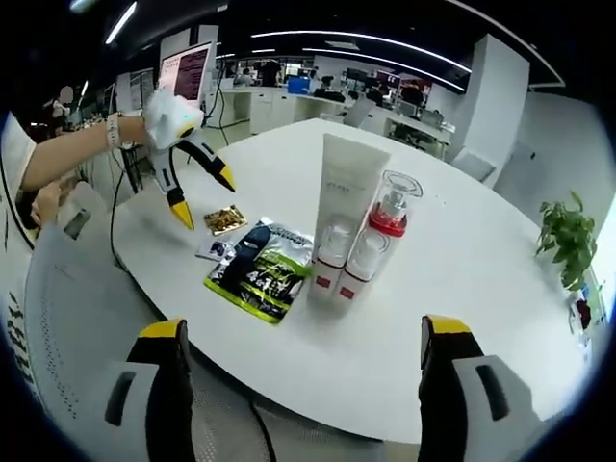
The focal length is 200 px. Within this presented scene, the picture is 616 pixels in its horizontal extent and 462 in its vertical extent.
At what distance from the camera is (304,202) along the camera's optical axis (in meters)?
0.407

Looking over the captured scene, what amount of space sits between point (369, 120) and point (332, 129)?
1366 millimetres

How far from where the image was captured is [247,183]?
44.2 cm

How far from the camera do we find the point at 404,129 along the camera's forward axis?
277.1 centimetres

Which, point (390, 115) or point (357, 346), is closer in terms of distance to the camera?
point (357, 346)

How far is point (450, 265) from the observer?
12.65 inches

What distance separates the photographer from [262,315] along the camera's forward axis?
0.227m

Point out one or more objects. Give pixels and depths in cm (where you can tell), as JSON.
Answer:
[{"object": "monitor", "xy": [188, 71]}, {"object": "red collar", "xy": [383, 231], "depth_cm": 17.7}, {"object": "grey mesh chair", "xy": [67, 318]}, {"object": "round white table", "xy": [462, 289], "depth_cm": 27.9}, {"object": "potted plant", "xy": [563, 236]}, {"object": "gold sachet", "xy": [225, 219], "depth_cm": 34.3}]

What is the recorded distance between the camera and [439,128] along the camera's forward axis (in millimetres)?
2648

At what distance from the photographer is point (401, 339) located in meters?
0.215

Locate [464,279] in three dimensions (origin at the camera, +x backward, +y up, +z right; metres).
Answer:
(-0.295, -0.092, 0.306)

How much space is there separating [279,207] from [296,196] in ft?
0.172

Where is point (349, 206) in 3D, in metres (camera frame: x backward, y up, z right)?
(-0.188, 0.024, 0.042)

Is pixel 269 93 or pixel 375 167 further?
pixel 269 93

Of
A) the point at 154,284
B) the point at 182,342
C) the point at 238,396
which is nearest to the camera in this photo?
the point at 182,342

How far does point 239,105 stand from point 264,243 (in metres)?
3.719

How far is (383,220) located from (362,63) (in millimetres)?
5345

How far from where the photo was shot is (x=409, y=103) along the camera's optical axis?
9.388ft
